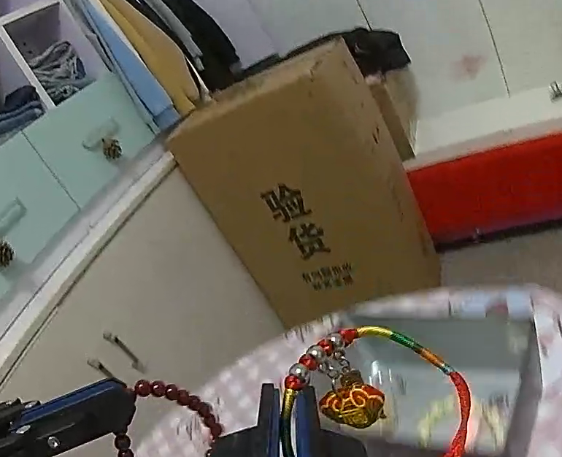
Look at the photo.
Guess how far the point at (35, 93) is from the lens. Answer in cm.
The point at (35, 93) is at a depth of 95 cm.
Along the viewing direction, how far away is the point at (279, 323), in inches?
Relative to the camera, the point at (279, 323) sits at a depth of 55 in.
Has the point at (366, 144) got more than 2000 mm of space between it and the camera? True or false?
false
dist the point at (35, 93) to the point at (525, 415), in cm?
The direct distance between the point at (35, 93) and the point at (525, 415) works out to 113 cm.
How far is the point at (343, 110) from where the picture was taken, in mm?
The distance between the lens and the point at (343, 110) is 955 mm.
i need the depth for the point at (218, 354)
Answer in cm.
The camera is separated from the point at (218, 354) by 113 cm.
